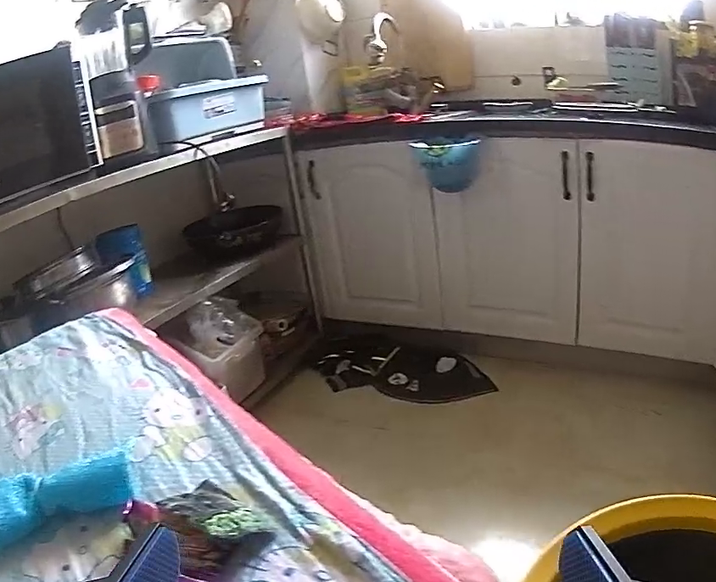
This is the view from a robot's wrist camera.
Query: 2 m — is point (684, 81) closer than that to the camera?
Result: yes
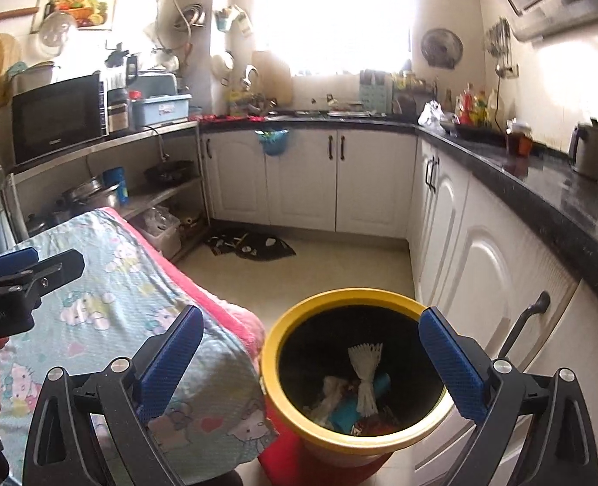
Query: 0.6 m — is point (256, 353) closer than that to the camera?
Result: yes
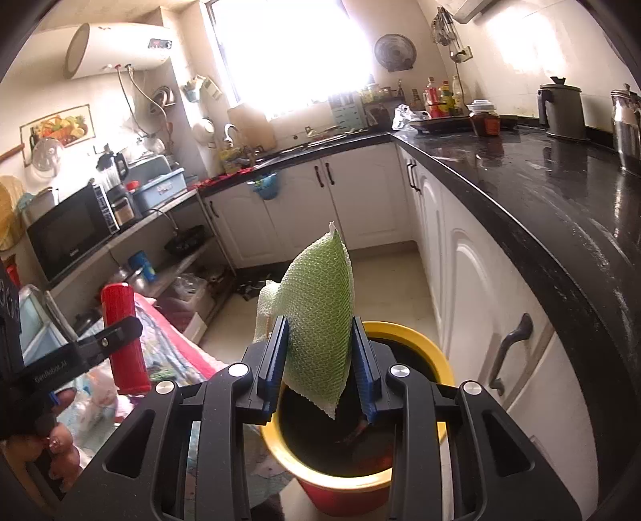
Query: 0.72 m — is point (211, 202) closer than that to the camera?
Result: no
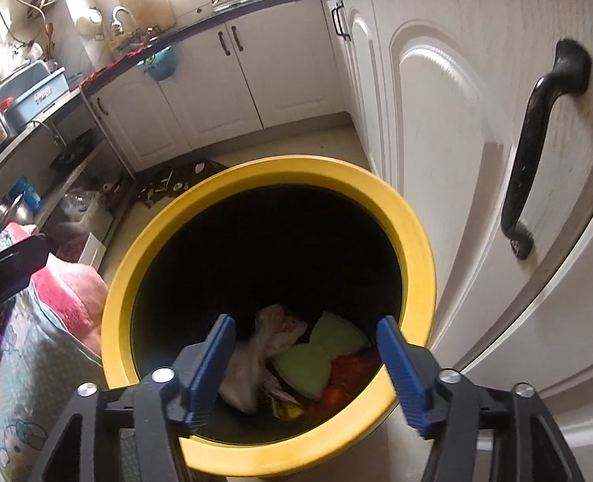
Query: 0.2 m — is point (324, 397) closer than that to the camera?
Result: no
